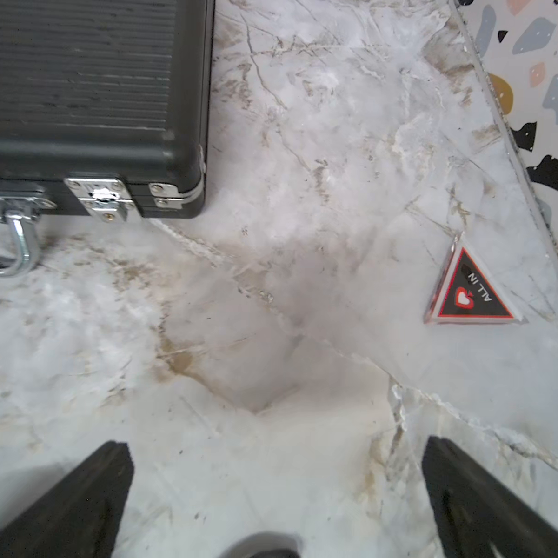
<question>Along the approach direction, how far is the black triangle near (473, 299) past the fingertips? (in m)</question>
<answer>0.12</answer>
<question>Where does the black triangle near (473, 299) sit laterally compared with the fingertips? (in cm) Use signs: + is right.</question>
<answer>13</answer>
